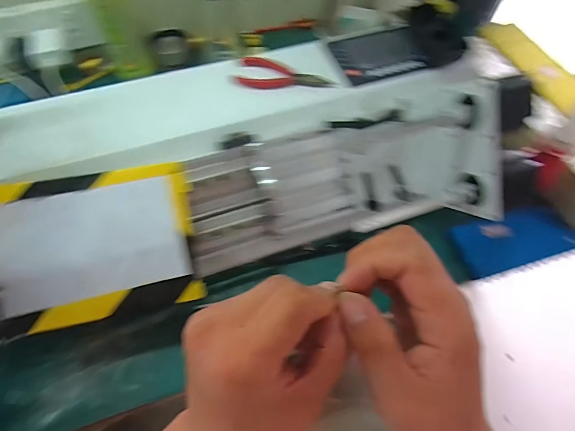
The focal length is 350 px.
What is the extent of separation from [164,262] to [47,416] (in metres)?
0.214

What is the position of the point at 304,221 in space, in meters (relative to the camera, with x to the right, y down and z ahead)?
(0.022, 0.008, 0.443)

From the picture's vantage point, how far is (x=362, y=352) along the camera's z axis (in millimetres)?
199

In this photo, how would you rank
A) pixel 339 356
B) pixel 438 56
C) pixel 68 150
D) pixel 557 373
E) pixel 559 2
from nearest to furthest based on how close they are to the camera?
pixel 339 356, pixel 68 150, pixel 438 56, pixel 557 373, pixel 559 2

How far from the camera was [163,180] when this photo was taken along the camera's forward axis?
1.171 feet

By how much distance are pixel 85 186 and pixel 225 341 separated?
0.842 feet

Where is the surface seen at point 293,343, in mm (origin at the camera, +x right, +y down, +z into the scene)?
(3, 67, 181)

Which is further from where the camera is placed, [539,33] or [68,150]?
[539,33]

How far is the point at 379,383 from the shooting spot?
0.628 feet

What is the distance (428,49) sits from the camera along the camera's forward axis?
17.98 inches

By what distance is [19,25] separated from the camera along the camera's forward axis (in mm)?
555

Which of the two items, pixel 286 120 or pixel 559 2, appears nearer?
pixel 286 120

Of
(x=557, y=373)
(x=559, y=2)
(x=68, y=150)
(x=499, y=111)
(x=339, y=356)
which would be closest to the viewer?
(x=339, y=356)

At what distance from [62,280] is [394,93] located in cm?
43.1

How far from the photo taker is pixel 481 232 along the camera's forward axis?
1.563 ft

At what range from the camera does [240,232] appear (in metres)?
0.418

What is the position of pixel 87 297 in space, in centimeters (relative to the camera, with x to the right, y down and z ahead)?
(-20.3, 8.4, 35.1)

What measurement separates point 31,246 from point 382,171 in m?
0.385

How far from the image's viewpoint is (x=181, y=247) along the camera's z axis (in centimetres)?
36.4

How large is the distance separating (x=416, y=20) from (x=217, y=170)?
13.67 inches

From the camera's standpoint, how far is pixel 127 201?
1.158 feet

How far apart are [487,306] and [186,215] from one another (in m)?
1.225
